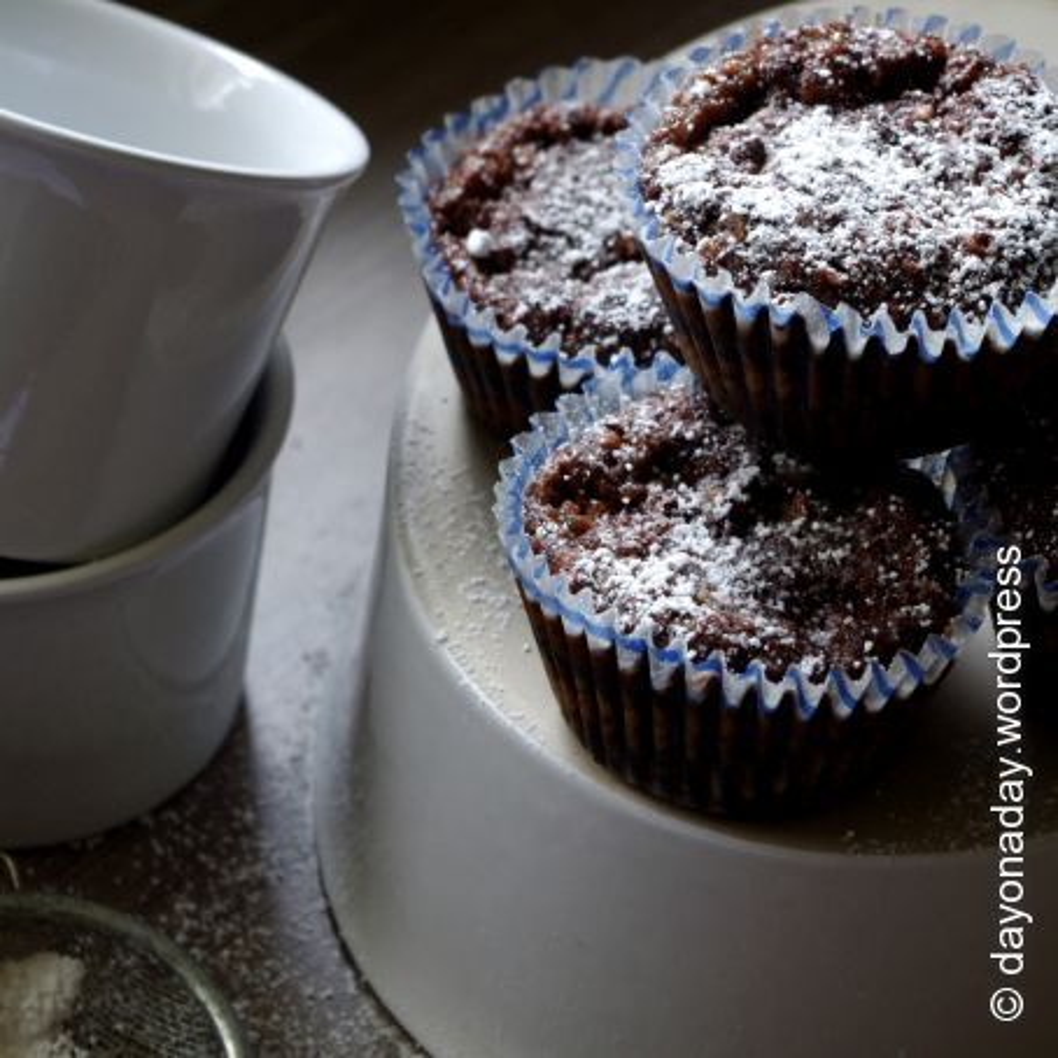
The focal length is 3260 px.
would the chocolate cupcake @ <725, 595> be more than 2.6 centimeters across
Yes.

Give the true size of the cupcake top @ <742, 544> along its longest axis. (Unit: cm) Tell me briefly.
About 6.1 centimeters.

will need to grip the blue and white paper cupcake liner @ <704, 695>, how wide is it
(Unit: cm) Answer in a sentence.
I'd estimate 6.1 centimeters.

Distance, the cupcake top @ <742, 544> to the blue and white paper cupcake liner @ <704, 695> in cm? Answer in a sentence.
I'd say 2.5 centimeters.

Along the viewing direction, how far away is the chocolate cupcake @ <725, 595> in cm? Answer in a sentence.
The chocolate cupcake @ <725, 595> sits about 44.4 centimeters away.

